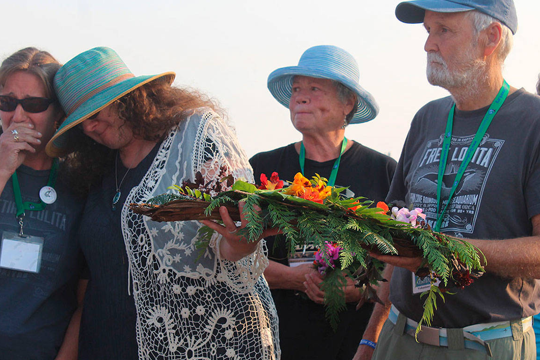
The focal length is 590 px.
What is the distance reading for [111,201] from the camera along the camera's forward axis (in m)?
2.83

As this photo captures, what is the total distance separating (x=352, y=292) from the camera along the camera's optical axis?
3409 millimetres

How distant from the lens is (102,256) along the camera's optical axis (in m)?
2.71

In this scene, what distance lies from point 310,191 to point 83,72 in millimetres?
1553

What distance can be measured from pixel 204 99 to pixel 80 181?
750 millimetres

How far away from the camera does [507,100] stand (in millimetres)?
2427

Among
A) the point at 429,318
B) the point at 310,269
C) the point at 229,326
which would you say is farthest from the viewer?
the point at 310,269

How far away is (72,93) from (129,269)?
954 millimetres

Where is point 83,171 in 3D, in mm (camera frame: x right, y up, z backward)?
(-946, 45, -3013)

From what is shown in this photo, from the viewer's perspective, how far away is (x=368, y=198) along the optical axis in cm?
360

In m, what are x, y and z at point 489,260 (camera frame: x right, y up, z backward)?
(0.79, -0.29, -2.13)

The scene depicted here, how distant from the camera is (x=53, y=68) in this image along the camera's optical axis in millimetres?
3114

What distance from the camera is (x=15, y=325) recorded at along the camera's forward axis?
8.99 ft

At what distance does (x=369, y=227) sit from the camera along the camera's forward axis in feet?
6.38

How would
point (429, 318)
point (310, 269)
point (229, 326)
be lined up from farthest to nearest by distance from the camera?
point (310, 269)
point (229, 326)
point (429, 318)

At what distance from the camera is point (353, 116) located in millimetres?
4210

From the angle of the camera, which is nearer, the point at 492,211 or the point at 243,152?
the point at 492,211

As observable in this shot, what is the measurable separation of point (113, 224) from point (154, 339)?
55cm

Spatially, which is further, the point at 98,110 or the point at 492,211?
the point at 98,110

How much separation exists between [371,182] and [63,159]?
5.90 ft

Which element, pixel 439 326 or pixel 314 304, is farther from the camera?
pixel 314 304

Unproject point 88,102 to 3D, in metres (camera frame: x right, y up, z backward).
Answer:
(-0.88, 0.38, -2.88)

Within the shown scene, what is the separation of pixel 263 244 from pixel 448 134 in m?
0.95
